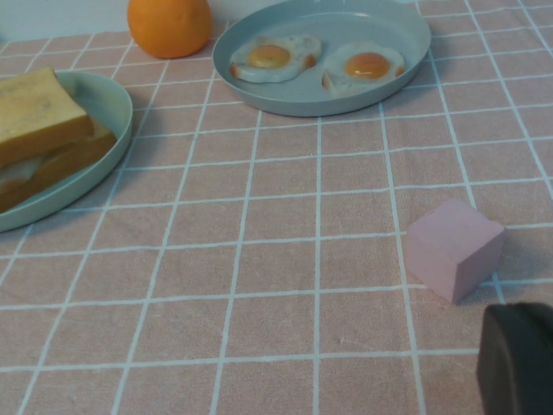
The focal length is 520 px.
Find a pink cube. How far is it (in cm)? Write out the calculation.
Position in the image: (451, 247)
Endpoints: (416, 220), (490, 275)
Apparent size = sqrt((490 - 416)^2 + (275 - 220)^2) = 92 px
Actual size ≈ 4.7 cm
Depth = focal length * actual size / apparent size = 520 * 4.7 / 92 = 26.6 cm
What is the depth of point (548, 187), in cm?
32.0
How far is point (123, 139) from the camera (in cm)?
37.5
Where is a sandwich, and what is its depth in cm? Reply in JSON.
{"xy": [4, 126], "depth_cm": 35.4}
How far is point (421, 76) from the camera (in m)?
0.42
